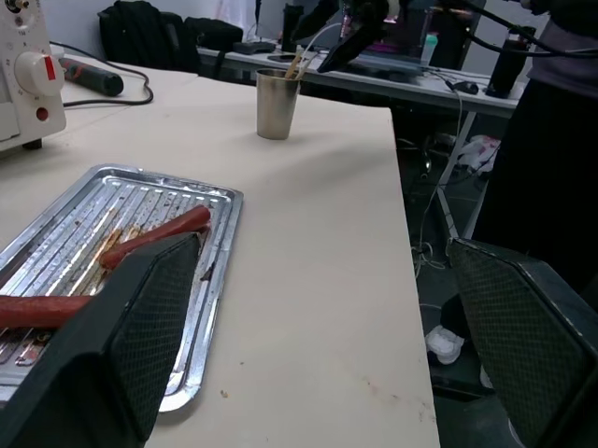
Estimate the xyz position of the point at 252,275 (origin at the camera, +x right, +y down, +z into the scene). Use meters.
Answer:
(-0.030, 0.035, 0.257)

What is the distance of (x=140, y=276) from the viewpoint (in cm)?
6.8

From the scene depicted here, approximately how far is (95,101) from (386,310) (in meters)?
0.515

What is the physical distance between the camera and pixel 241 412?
0.173 metres

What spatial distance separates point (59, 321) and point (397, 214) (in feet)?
0.971

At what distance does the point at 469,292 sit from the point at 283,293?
0.167 metres

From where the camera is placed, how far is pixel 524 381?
0.070 meters

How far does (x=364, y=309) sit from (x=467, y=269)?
6.34 inches

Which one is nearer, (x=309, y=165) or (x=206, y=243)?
(x=206, y=243)

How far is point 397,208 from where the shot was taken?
0.382 meters

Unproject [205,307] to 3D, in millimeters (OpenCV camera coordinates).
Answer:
(-54, 49, 219)

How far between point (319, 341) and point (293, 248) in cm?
9.2

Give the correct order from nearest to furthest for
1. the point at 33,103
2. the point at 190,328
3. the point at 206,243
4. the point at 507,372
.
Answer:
1. the point at 507,372
2. the point at 190,328
3. the point at 206,243
4. the point at 33,103

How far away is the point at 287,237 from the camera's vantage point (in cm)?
30.6

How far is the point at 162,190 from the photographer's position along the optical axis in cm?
33.2

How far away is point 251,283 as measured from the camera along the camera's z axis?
0.821ft

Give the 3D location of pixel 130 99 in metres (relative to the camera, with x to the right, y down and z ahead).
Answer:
(-0.263, -0.201, 0.582)

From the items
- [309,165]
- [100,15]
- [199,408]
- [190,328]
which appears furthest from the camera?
[100,15]

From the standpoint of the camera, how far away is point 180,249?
0.281ft

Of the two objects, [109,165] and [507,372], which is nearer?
[507,372]

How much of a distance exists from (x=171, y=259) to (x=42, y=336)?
159 millimetres

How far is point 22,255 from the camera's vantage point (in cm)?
23.4

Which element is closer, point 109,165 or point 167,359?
point 167,359
